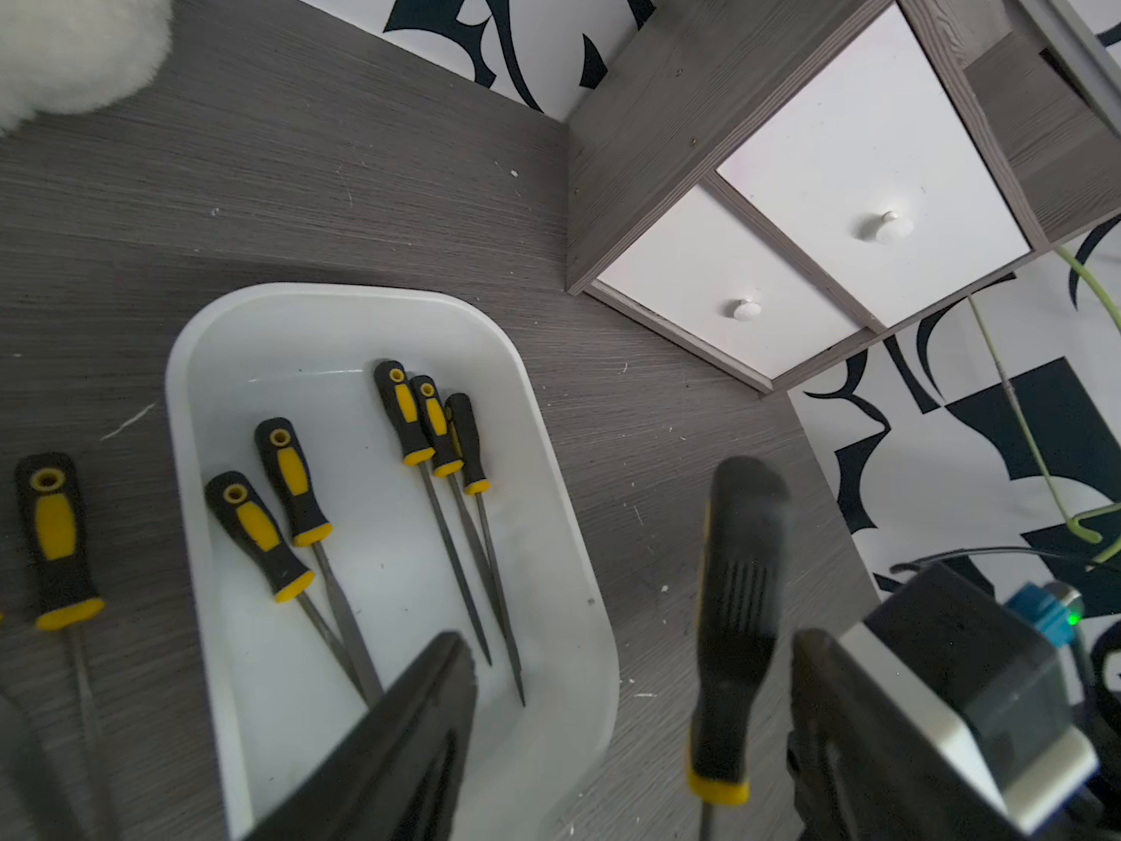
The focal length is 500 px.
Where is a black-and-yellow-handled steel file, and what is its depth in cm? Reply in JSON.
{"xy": [738, 607], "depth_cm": 9.0}
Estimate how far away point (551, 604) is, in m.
0.28
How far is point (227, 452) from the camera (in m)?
0.24
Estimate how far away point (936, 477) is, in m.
0.67
